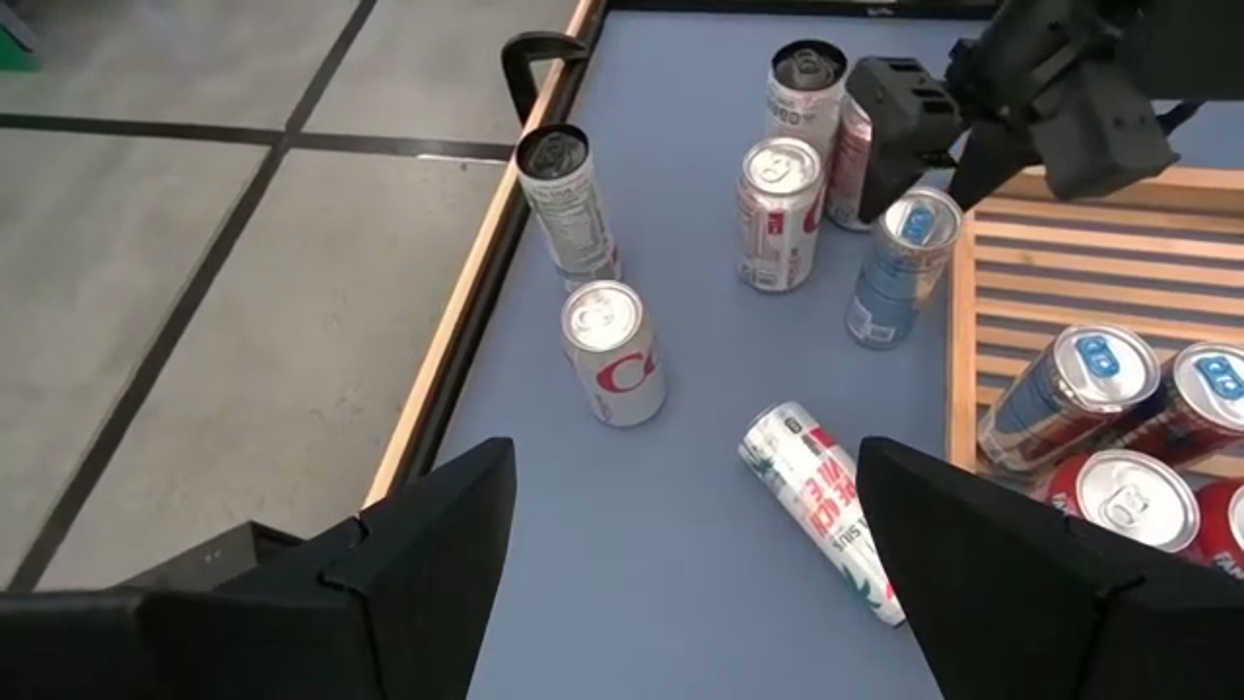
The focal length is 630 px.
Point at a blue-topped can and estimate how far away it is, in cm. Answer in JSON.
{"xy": [918, 230], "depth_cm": 41.0}
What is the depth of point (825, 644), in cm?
42.8
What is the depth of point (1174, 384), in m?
0.339
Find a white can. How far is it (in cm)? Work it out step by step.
Location: (607, 329)
Edges: (571, 365), (653, 341)
Span in the image = √((653 − 571)² + (365 − 341)²) = 85 px
Real span ≈ 5.9 cm
Distance from the camera = focal length × real span ÷ span in the image = 630 × 5.9 ÷ 85 = 43.7 cm
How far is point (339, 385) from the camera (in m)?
1.475
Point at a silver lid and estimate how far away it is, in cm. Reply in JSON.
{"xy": [1138, 502], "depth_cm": 32.6}
